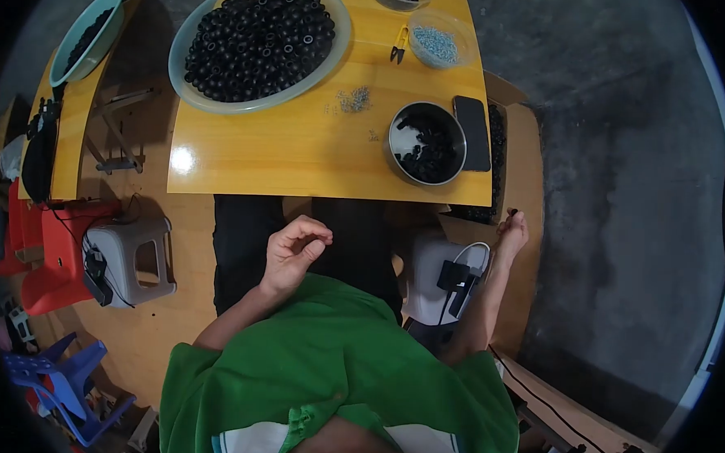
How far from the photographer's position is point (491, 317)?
393 millimetres

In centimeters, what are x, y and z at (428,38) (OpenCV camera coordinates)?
(13.3, -36.7, 38.0)

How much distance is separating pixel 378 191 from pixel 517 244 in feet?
0.90

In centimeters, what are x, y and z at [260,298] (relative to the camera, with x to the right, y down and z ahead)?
(-13.2, 9.6, 30.1)

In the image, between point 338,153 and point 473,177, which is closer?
point 338,153

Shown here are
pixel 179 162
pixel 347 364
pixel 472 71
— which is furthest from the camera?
pixel 472 71

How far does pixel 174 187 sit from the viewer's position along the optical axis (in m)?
0.33

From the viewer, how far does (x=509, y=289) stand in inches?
47.36

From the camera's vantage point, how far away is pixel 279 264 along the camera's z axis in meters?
0.29

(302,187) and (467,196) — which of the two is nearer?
(302,187)

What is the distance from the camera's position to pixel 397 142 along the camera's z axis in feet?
1.31

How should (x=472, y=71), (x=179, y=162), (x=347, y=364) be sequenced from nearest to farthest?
(x=347, y=364), (x=179, y=162), (x=472, y=71)

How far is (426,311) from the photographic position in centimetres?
66.7

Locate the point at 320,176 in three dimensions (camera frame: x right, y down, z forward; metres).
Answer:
(-0.065, -0.077, 0.377)

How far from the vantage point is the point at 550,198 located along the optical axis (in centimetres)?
100.8

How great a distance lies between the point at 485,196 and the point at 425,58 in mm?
287

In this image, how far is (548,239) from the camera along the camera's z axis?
102.2 centimetres

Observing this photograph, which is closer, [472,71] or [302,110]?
[302,110]

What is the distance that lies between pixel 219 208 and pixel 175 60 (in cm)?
31.7

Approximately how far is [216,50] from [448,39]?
438mm

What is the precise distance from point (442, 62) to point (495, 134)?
0.49 m

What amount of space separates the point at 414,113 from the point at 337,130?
0.447 ft

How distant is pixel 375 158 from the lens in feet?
1.28
